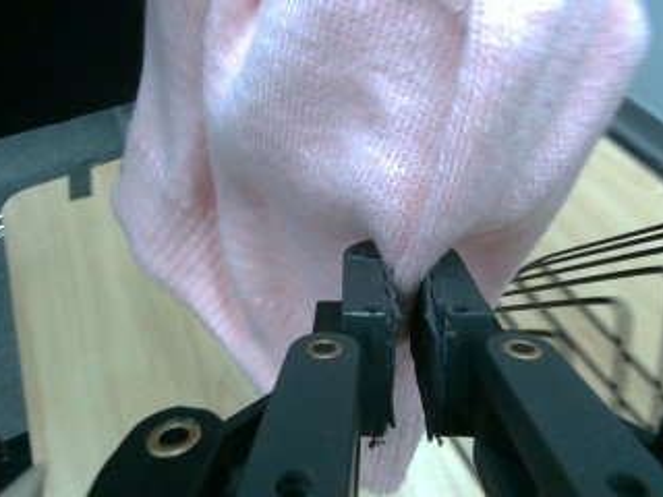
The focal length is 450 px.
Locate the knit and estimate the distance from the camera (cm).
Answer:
x=378, y=133, 8.8 centimetres
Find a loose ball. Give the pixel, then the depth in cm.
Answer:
I can't answer that: there isn't a loose ball in the photo.
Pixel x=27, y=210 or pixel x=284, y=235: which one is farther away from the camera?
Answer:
Farther: pixel x=27, y=210
